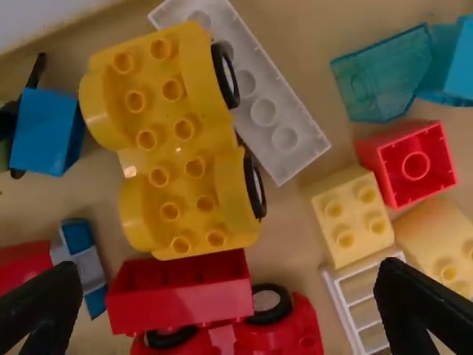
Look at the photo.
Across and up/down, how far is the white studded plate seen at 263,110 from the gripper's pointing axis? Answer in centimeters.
right 1.7 centimeters, up 2.8 centimeters

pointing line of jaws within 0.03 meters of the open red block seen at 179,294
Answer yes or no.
no

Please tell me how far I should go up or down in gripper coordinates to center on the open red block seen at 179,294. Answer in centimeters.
down 4.2 centimeters

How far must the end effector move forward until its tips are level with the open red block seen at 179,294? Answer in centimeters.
3.1 centimeters

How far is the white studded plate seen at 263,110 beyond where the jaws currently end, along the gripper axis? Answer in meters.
0.078 meters

